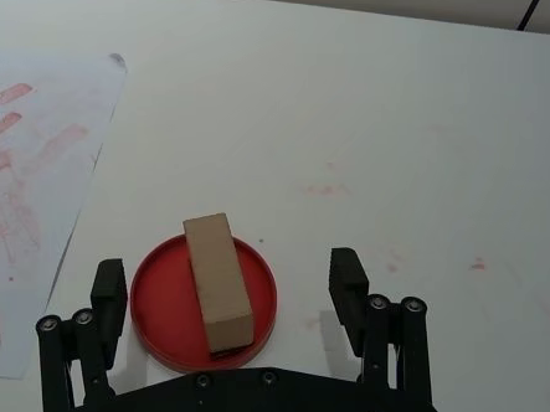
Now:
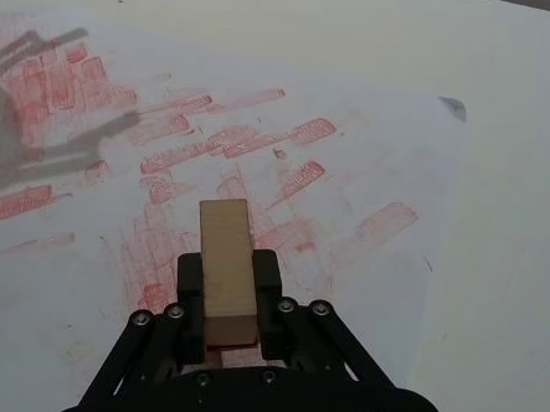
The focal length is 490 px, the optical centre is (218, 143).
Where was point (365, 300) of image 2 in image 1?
[47, 190]
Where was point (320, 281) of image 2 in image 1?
[14, 185]
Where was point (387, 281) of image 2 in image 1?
[64, 175]
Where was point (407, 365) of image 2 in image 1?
[75, 221]
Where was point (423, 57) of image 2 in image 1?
[100, 30]
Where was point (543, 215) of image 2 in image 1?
[173, 114]
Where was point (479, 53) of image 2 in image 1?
[140, 23]
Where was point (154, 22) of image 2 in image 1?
out of view
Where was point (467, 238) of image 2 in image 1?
[122, 138]
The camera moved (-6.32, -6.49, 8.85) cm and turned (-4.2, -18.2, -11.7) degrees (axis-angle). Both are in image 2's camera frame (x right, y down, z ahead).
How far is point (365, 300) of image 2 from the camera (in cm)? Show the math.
Same point in image 1: (47, 190)
Lens distortion: small
With the camera's turn undone = (47, 190) rotated by (4.2, 18.2, 11.7) degrees = (206, 134)
Disparity in y = 134 − 300 = -166 px
Pixels from centre = 134 − 143 = -9 px
Depth = (focal length × move down − pixels from centre × move ahead) ÷ disparity = (490 × (-6.49) − (-9) × 8.85) ÷ (-166) = (-3180.1 − (-79.65)) ÷ (-166) = -3100.45 ÷ (-166) = 18.7 cm
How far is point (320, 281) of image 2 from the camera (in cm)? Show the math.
Same point in image 1: (14, 185)
Lens distortion: small
With the camera's turn undone = (14, 185) rotated by (4.2, 18.2, 11.7) degrees = (179, 123)
Disparity in y = 123 − 281 = -158 px
Pixels from centre = 123 − 143 = -20 px
Depth = (focal length × move down − pixels from centre × move ahead) ÷ disparity = (490 × (-6.49) − (-20) × 8.85) ÷ (-158) = (-3180.1 − (-177)) ÷ (-158) = -3003.1 ÷ (-158) = 19.0 cm
